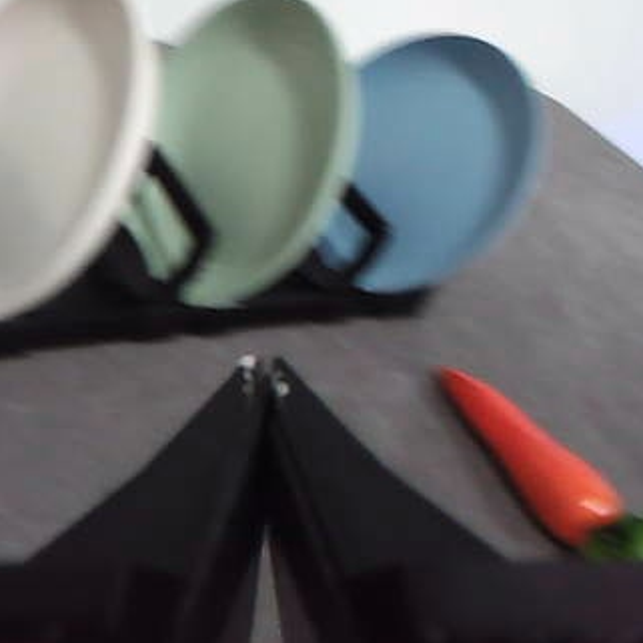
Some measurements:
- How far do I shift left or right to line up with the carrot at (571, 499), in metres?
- right: 0.171 m
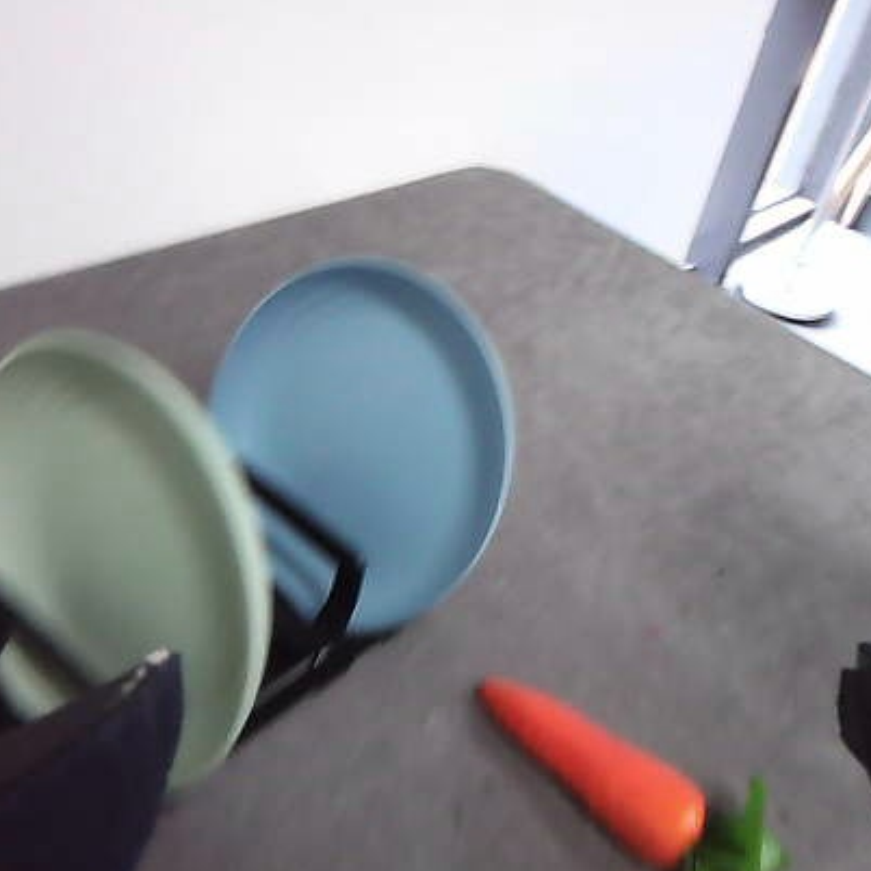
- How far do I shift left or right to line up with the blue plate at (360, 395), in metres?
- left: 0.090 m
